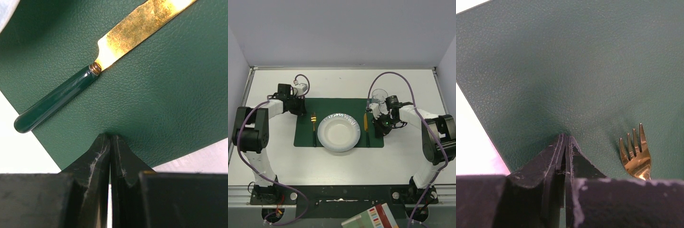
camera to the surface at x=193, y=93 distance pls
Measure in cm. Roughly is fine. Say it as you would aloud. twelve centimetres
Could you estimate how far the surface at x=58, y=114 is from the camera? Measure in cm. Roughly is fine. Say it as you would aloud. sixteen centimetres
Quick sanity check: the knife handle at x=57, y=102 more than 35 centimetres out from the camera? no
